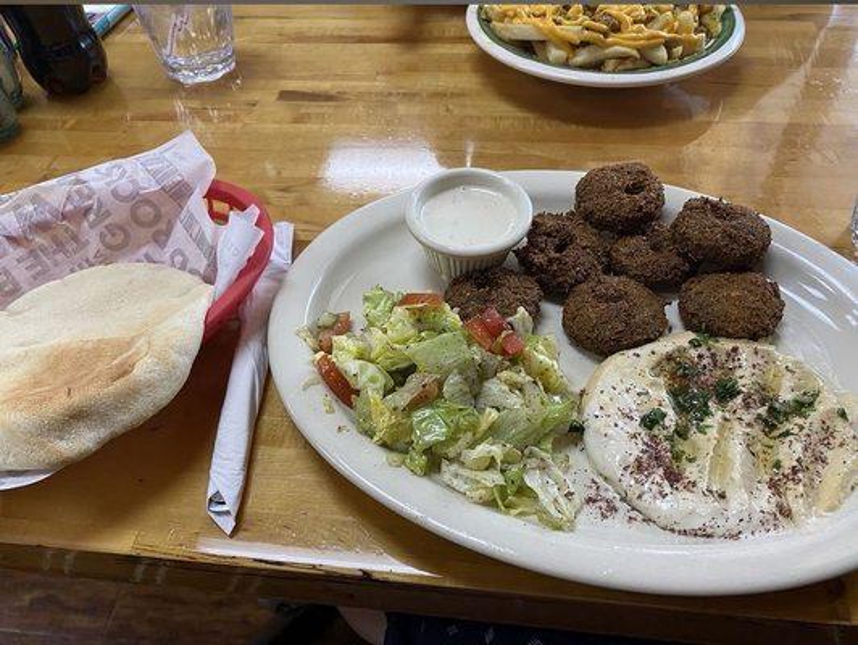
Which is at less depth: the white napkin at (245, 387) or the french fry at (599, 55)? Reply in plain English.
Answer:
Between the white napkin at (245, 387) and the french fry at (599, 55), the lens is nearest to the white napkin.
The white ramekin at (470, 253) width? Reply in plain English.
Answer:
For the white ramekin at (470, 253), the width is 0.07 m.
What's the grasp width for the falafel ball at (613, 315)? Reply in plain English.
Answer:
A gripper closing on the falafel ball at (613, 315) needs an opening of about 0.06 m.
